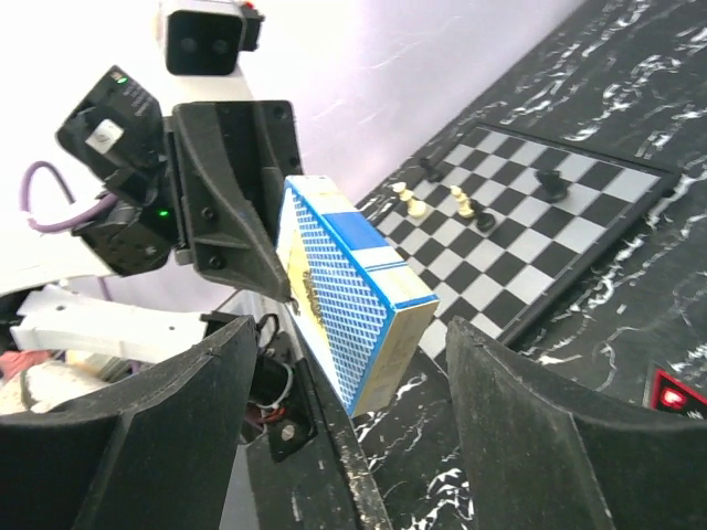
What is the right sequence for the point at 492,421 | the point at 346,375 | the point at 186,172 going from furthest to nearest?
the point at 186,172, the point at 346,375, the point at 492,421

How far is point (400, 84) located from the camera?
0.739 m

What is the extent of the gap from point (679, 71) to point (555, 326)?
35.7 centimetres

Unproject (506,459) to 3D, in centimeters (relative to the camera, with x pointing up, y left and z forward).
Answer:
(-3.9, -3.1, 8.8)

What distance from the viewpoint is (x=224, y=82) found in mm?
260

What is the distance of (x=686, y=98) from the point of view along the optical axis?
1.567ft

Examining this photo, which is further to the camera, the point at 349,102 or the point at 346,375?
the point at 349,102

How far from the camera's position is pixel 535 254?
454mm

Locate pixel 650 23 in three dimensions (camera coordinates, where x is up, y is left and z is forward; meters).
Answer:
(0.335, -0.403, 0.583)

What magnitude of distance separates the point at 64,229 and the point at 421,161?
1.471ft

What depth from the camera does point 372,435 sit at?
47.3 cm

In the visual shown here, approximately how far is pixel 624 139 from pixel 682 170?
104 mm

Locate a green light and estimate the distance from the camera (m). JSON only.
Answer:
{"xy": [164, 214], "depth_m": 0.344}

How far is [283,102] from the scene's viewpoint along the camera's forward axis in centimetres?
26.2

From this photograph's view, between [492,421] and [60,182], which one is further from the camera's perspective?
[60,182]

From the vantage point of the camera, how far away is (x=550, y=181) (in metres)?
0.464

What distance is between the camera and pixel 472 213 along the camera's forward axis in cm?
54.0

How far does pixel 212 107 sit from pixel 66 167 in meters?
0.495
